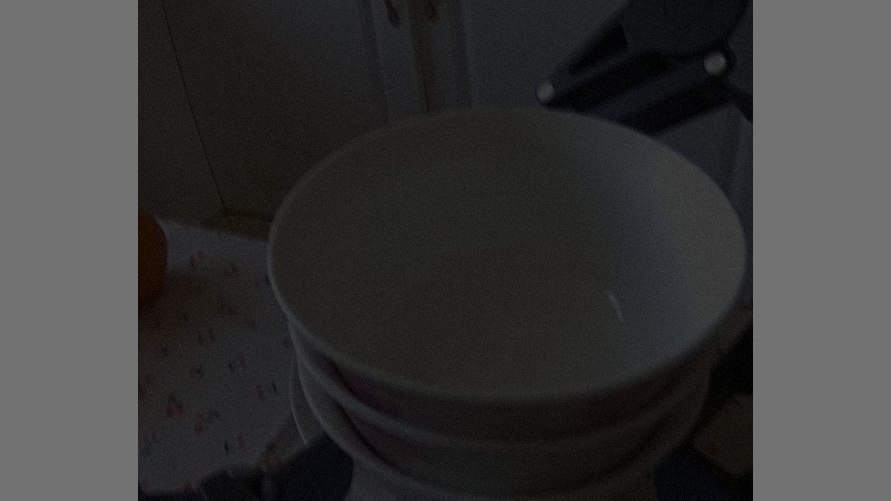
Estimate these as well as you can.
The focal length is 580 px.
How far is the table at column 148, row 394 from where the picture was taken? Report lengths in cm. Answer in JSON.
{"estimate_cm": 32.0}

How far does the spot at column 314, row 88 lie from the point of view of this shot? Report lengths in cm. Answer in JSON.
{"estimate_cm": 105.7}

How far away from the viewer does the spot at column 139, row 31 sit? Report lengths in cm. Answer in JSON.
{"estimate_cm": 106.5}

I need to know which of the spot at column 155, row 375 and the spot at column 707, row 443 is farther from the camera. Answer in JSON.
{"estimate": "spot at column 155, row 375"}

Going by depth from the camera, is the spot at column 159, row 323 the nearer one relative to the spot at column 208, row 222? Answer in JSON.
{"estimate": true}

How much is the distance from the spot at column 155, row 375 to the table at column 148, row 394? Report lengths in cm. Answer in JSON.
{"estimate_cm": 1.7}

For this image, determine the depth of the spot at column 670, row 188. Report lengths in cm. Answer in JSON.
{"estimate_cm": 14.3}

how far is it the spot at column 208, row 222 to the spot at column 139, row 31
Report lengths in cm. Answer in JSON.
{"estimate_cm": 52.3}

